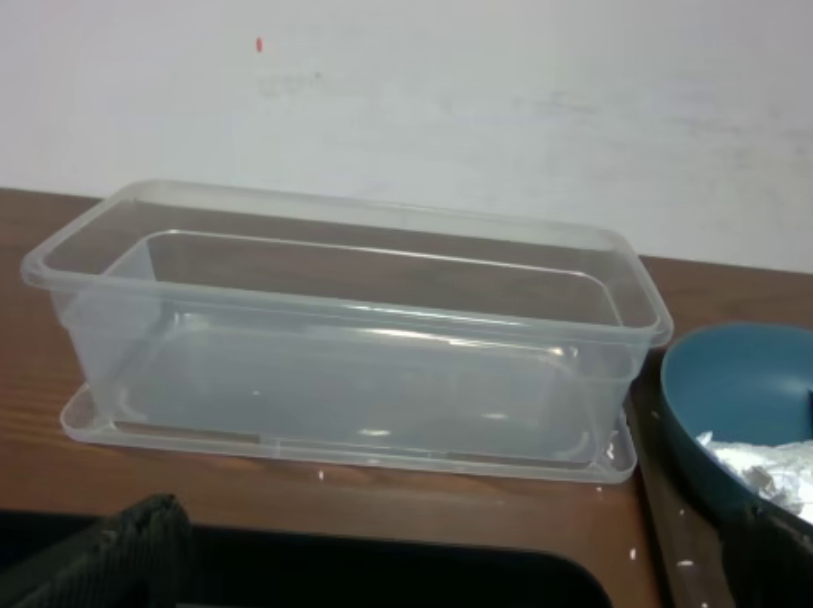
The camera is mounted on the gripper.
If the tub at [347, 332] were picked up and set down at the plate at [758, 384], it would have traveled across the image to the right.
In the image, the sideways direction away from the tissue for the gripper is left.
Along the image's vertical axis, the tissue is displaced from the tub at [347, 332] in this direction: down.
